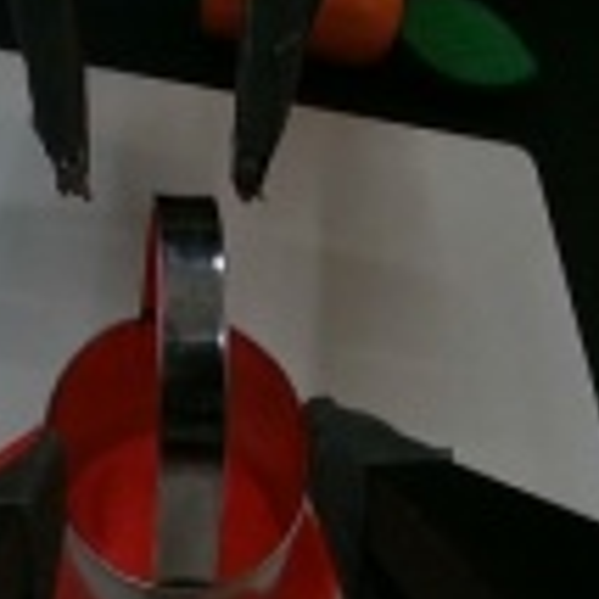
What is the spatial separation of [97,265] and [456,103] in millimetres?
162

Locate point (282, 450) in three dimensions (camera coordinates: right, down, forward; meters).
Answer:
(-0.004, 0.025, 0.192)

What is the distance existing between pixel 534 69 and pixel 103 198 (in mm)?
177

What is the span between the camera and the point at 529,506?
0.104 metres

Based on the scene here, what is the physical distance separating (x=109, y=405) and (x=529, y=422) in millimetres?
129

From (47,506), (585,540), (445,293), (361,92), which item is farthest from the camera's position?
(361,92)

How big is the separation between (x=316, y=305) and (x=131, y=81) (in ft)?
0.333

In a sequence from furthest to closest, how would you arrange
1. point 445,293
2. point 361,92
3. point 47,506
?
point 361,92 > point 445,293 > point 47,506

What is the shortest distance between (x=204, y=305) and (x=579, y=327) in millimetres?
182

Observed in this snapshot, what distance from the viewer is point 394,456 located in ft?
0.395

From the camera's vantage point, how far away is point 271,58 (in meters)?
0.202

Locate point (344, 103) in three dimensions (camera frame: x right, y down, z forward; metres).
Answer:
(0.016, -0.056, 0.342)

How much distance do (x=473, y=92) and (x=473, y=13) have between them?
0.024 metres

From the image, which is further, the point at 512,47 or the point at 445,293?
the point at 512,47

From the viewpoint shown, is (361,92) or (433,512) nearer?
(433,512)

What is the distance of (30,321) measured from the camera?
24.5cm

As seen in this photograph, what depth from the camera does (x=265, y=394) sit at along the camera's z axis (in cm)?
19.5

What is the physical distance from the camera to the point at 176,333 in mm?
147

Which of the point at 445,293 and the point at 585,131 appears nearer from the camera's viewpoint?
the point at 445,293

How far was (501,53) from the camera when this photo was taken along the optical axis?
0.360 m

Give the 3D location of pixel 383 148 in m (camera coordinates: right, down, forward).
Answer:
(0.030, -0.041, 0.328)

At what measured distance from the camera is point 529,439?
26.3cm

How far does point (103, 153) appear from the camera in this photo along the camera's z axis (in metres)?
0.294
